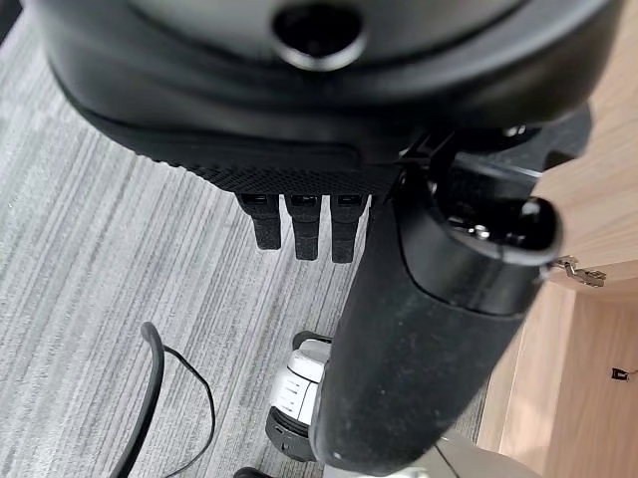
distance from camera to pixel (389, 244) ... 0.062 meters
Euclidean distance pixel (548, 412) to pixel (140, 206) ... 0.911 meters
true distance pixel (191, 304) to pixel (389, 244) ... 0.640 meters
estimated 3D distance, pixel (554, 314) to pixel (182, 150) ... 0.753 meters
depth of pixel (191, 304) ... 0.617 meters
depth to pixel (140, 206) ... 0.631 meters
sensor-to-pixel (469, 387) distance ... 0.067 meters
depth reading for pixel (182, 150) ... 0.063 meters
